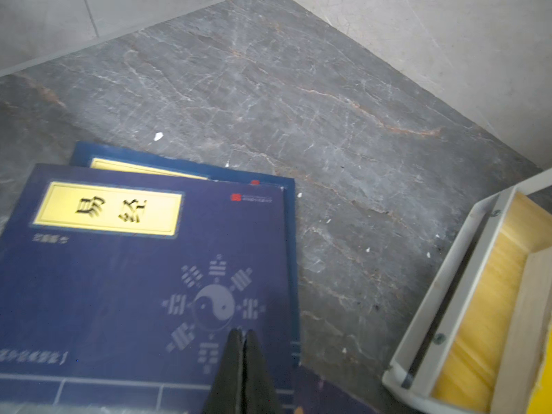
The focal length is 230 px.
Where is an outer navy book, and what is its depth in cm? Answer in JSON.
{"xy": [132, 263], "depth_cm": 14.7}
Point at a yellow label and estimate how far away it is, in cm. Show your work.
Pixel: (79, 206)
Endpoints: (42, 202), (178, 215)
Span in pixels = sqrt((178 - 42)^2 + (215 - 202)^2) = 137 px
Physical span ≈ 9.2 cm
Depth = focal length * physical span / span in pixels = 230 * 9.2 / 137 = 15.4 cm
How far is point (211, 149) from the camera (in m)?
0.223
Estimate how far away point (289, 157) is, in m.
0.233
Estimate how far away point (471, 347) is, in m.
0.141
